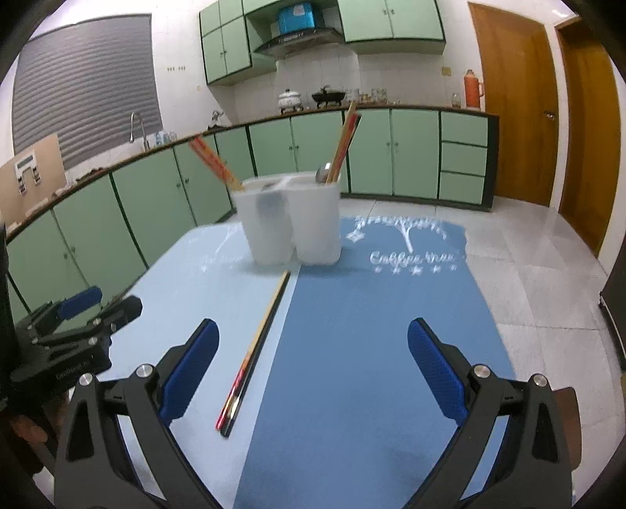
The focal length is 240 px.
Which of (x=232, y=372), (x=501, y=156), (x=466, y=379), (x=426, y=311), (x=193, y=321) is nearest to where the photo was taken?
(x=466, y=379)

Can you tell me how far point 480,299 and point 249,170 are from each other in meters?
2.247

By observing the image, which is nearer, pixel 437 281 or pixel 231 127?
pixel 437 281

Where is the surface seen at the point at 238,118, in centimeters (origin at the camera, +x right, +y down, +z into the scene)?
(-92.5, -170.1, 250.1)

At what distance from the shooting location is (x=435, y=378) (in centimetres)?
7.7

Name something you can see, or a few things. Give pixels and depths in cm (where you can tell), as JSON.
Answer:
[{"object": "darker blue mat", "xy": [372, 352], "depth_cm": 22.1}, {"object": "white two-part utensil holder", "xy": [292, 221], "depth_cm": 33.2}, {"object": "grey tiled floor", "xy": [540, 274]}]

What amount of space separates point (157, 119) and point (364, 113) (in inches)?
70.96

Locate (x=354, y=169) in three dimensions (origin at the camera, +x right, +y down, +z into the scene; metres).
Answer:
(0.328, -0.702, 1.836)

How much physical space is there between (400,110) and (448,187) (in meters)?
0.678

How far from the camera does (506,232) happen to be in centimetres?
126.9

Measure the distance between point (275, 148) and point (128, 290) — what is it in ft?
5.486

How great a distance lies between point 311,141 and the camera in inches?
72.47

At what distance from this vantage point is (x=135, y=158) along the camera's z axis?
42.74 inches

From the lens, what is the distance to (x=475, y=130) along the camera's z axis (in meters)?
1.243

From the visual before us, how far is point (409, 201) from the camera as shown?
1.792m

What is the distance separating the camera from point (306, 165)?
6.512ft

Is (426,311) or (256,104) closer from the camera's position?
(426,311)

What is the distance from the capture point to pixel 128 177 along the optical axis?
3.552ft
